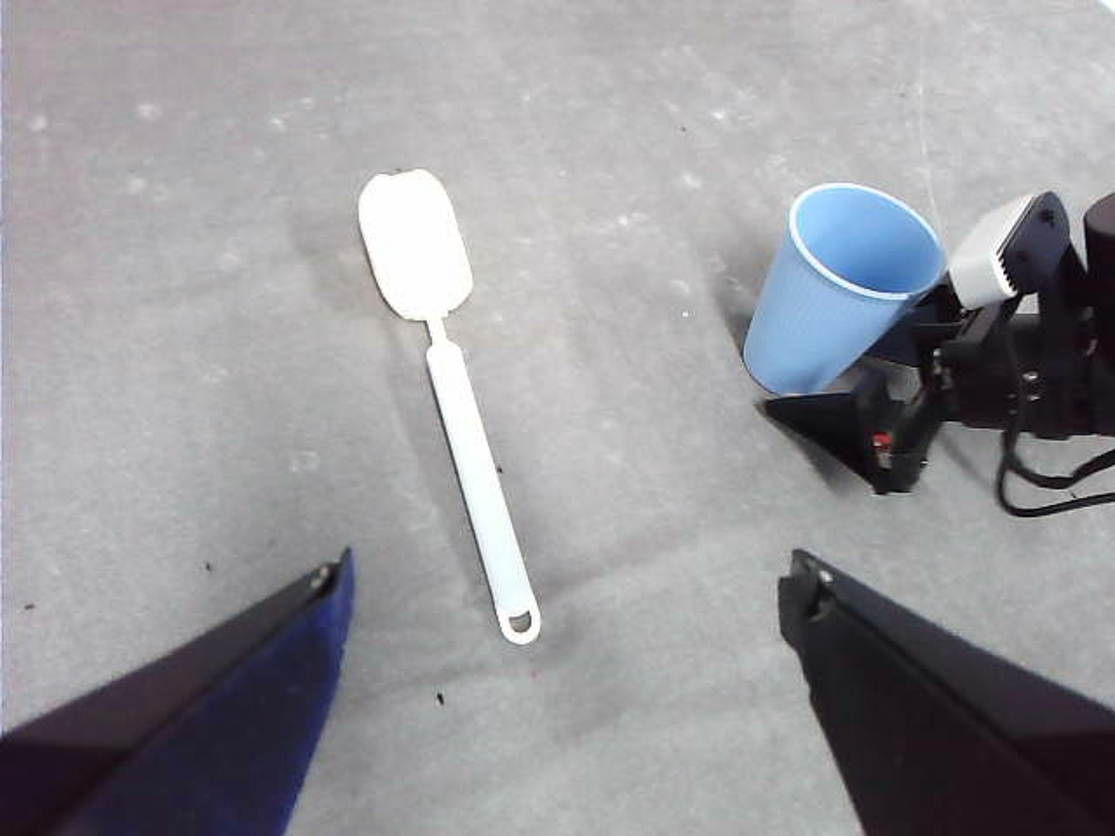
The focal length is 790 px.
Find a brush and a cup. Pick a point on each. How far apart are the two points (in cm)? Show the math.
Brush: pixel (450, 392), depth ≈ 41.8 cm
Cup: pixel (835, 289), depth ≈ 39.4 cm
Offset across the image ≈ 20.2 cm
Depth offset = 41.8 − 39.4 = 2.4 cm
Distance = √(offset across the image² + depth offset²) = √(20.2² + 2.4²) = 20.3 cm
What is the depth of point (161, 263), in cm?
45.9
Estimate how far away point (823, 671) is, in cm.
11.8
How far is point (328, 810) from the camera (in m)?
0.318
